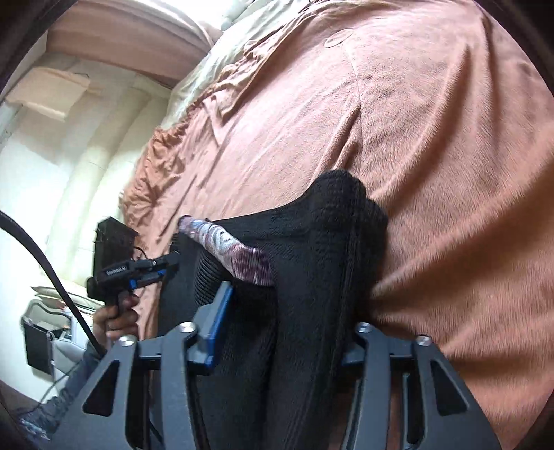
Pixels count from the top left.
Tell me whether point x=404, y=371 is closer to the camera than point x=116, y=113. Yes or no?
yes

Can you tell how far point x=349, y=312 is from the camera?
8.0 centimetres

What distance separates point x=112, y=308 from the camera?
23.6 centimetres

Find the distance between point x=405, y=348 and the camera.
6.5 centimetres

